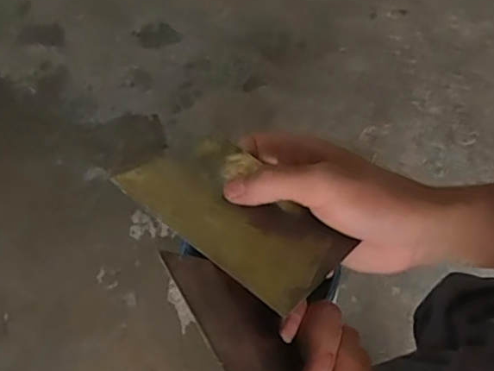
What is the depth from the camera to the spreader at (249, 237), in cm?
31.7
